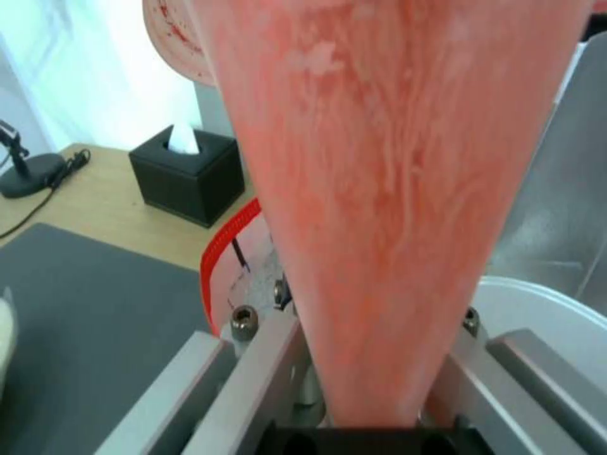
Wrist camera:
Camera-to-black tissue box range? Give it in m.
0.567

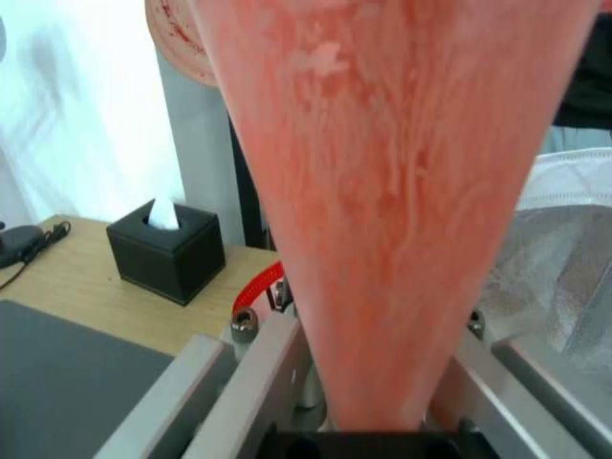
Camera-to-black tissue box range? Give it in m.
0.553

